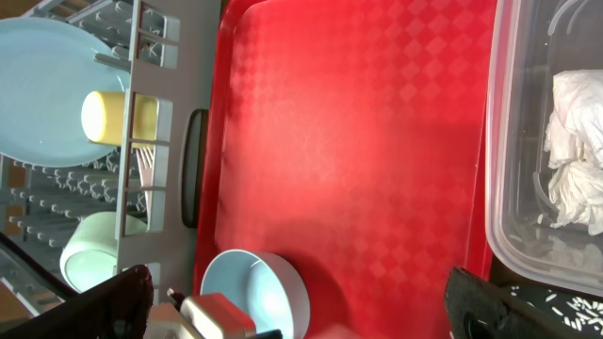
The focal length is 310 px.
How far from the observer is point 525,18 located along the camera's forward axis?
0.186 m

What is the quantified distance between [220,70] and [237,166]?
11.8cm

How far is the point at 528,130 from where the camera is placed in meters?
0.199

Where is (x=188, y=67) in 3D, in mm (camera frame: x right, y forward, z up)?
(-128, 356, 118)

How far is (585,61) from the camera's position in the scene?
0.616 feet

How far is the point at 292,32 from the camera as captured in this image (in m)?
0.318

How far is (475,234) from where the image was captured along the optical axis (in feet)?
0.710

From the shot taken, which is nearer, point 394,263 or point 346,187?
point 394,263

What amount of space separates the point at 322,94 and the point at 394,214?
0.130 metres

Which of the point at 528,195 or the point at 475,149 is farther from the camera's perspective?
the point at 475,149

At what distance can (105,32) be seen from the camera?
43.6 centimetres

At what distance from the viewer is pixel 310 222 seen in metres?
0.297

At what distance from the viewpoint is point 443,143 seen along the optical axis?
9.18 inches

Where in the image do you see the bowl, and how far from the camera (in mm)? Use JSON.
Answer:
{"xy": [254, 282], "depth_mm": 325}

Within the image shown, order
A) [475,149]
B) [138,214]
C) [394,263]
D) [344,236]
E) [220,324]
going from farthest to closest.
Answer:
[138,214], [344,236], [394,263], [475,149], [220,324]

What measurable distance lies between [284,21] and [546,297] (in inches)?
12.78

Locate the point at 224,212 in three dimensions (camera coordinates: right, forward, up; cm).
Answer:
(-8.8, 36.3, -5.2)

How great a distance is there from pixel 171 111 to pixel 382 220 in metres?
0.257
